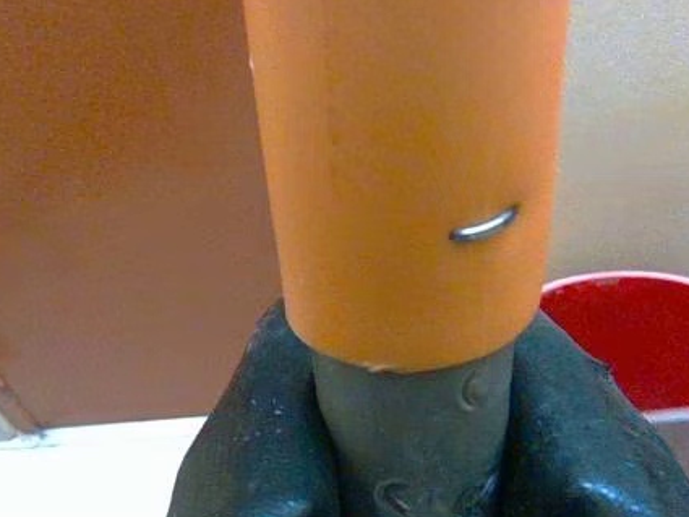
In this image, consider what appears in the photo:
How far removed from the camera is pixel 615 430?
0.062 metres

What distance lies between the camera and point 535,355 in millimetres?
70

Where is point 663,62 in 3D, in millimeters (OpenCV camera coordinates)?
(319, -196, 660)

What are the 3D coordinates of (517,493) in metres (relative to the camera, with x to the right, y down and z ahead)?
(0.018, 0.024, 0.066)

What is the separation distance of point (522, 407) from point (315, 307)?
25mm

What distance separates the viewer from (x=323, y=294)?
5.8 centimetres

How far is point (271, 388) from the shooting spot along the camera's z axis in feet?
0.220

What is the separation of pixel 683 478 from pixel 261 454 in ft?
0.128

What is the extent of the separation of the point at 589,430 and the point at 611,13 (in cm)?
67.0

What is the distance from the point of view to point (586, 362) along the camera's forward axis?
0.231ft

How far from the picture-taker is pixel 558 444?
6.1cm

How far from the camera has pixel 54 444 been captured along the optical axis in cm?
107.4

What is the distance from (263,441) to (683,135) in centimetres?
75.7

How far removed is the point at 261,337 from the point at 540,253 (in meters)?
0.033

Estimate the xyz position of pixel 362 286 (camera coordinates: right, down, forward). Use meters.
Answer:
(0.001, 0.002, 0.056)

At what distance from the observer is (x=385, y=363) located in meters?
0.058

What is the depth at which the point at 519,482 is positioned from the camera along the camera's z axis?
66 millimetres
